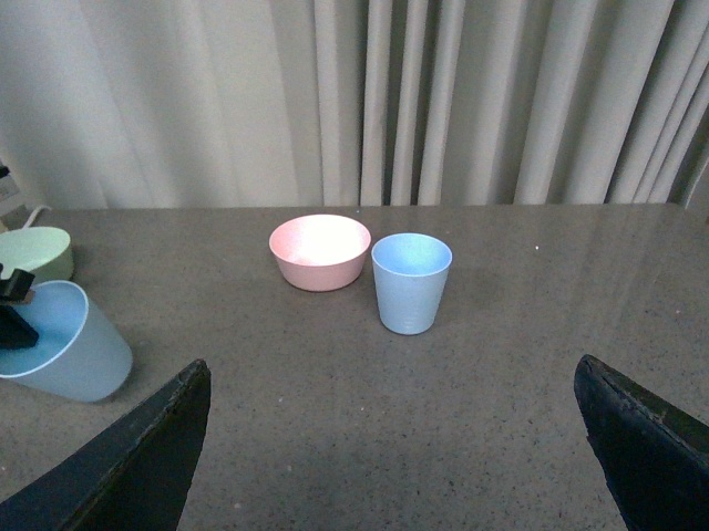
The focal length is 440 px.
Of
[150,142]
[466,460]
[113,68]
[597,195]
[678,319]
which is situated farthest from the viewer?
[597,195]

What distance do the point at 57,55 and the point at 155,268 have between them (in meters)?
0.33

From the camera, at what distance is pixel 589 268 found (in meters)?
0.56

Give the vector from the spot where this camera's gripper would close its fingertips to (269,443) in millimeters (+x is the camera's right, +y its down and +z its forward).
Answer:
(-75, 114, 246)

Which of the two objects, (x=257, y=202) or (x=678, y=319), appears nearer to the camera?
(x=678, y=319)

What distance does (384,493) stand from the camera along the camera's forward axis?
0.31m

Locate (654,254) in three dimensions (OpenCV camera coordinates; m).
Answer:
(0.399, -0.021, 0.582)

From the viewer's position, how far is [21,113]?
25.40 inches

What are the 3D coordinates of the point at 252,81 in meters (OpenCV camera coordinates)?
(-0.143, -0.263, 0.609)

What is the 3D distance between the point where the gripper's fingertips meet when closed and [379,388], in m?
0.30

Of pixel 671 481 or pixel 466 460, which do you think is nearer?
pixel 671 481

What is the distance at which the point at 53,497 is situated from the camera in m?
0.06

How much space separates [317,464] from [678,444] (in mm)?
296

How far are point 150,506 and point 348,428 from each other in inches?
11.71

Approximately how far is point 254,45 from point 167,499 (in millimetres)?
615

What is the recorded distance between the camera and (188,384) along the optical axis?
8.7 cm

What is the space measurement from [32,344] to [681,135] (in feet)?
2.75

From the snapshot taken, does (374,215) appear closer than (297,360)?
No

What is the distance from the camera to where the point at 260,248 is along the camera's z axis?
599 millimetres

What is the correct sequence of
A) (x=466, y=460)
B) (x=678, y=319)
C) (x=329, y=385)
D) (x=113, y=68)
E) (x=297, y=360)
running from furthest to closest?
1. (x=113, y=68)
2. (x=678, y=319)
3. (x=297, y=360)
4. (x=329, y=385)
5. (x=466, y=460)

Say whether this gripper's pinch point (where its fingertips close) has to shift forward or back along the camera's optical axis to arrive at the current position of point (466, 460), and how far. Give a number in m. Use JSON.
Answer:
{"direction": "forward", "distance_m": 0.233}

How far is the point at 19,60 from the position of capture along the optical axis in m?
0.60

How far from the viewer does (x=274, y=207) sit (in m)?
0.71

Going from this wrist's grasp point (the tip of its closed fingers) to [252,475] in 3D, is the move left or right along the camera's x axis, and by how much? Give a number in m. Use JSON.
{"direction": "left", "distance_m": 0.084}

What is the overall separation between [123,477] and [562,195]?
777mm

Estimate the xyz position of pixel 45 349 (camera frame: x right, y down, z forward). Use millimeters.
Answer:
(-264, 67, 373)

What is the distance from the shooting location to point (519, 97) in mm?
643
